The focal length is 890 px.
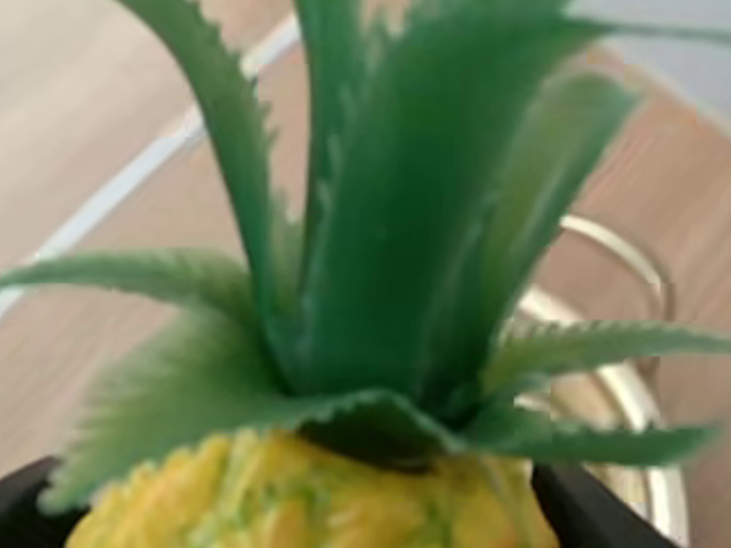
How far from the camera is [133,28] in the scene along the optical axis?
455mm

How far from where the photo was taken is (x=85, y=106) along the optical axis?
0.44m

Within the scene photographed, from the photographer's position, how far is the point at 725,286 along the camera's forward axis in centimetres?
34.7

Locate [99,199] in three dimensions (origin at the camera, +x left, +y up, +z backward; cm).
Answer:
(12.5, 3.5, -42.3)

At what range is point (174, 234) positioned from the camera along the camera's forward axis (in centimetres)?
40.8

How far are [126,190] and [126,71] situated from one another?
0.220 ft

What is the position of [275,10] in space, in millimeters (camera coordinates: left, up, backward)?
(45, 132, -441)

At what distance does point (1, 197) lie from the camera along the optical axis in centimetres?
43.4

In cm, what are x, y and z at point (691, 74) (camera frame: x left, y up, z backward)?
(-13.6, 8.4, -36.1)

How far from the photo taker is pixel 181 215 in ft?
1.35

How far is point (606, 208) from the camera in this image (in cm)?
36.9

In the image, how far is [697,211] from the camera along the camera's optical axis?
360mm

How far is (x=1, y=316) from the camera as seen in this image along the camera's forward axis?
1.345 feet
